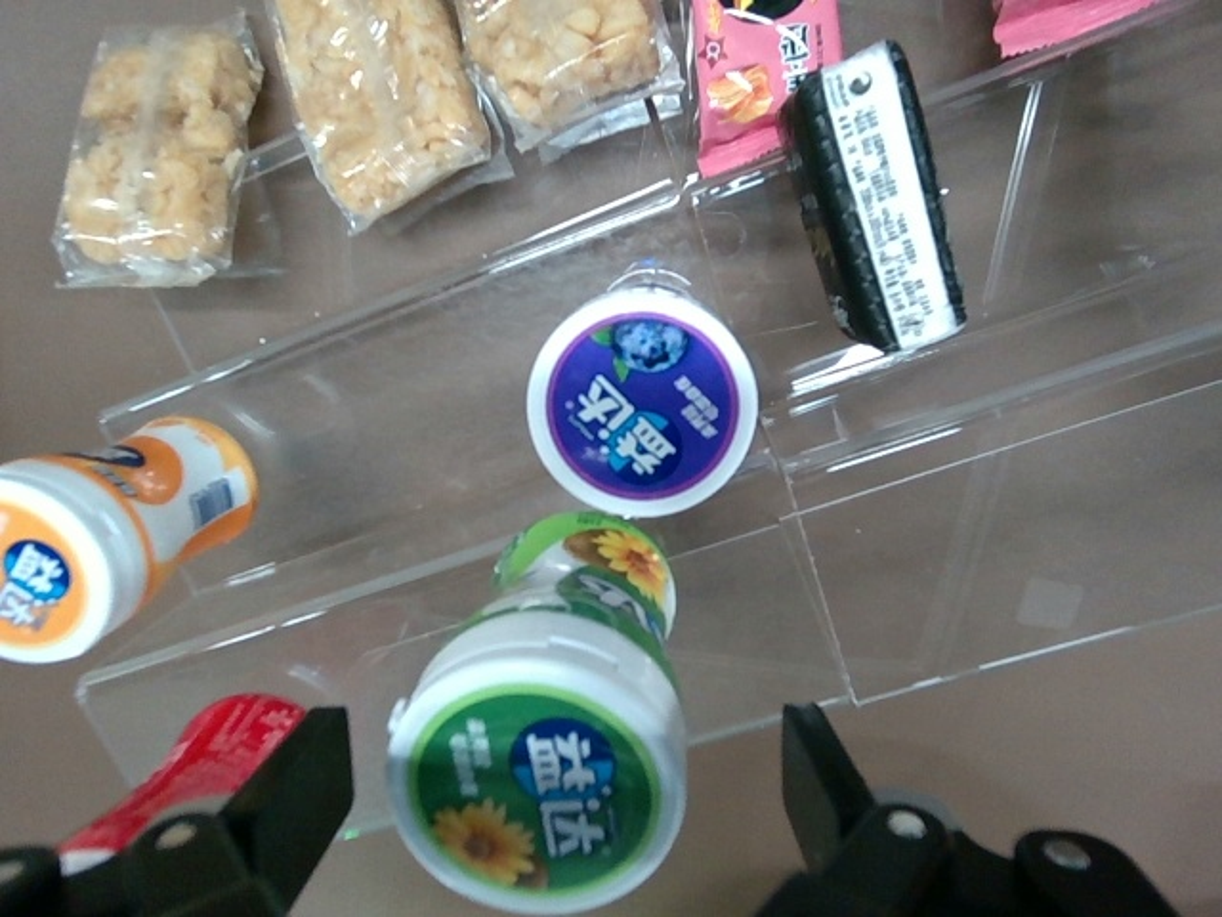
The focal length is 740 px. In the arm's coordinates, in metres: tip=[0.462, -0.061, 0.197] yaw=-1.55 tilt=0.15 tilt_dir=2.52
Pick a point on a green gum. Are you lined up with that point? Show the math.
Green gum: pixel (543, 757)
Where the gripper would land: (573, 712)
Offset right in the image ≈ -0.001 m
Offset up in the image ≈ 0.007 m (measured parallel to the ground, though from here the point appears below the landing spot)
Image right, in the arm's axes = (cos(yaw), sin(yaw)) = (cos(-1.55), sin(-1.55)) = (0.021, -1.000)
Image up, in the arm's axes = (-sin(yaw), cos(yaw)) = (1.000, 0.021)
Move = offset right * image right + offset up * image up = -0.001 * (0.021, -1.000) + 0.007 * (1.000, 0.021) = (0.007, 0.001) m
New position = tip + move = (0.462, -0.061) + (0.007, 0.001) = (0.469, -0.060) m
Length of the move = sqrt(0.007^2 + 0.001^2) = 0.007 m
Lined up (within 0.02 m)? 0.007 < 0.02, so yes
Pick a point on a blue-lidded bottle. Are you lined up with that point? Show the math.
Blue-lidded bottle: pixel (644, 402)
Where the gripper would land: (573, 712)
Offset right in the image ≈ 0.013 m
Offset up in the image ≈ 0.061 m
Image right, in the arm's axes = (cos(yaw), sin(yaw)) = (cos(-1.55), sin(-1.55)) = (0.021, -1.000)
Image up, in the arm's axes = (-sin(yaw), cos(yaw)) = (1.000, 0.021)
Move = offset right * image right + offset up * image up = 0.013 * (0.021, -1.000) + 0.061 * (1.000, 0.021) = (0.061, -0.012) m
New position = tip + move = (0.462, -0.061) + (0.061, -0.012) = (0.523, -0.073) m
Length of the move = sqrt(0.061^2 + (-0.012)^2) = 0.062 m
Lined up (within 0.02 m)? 0.062 >= 0.02, so no
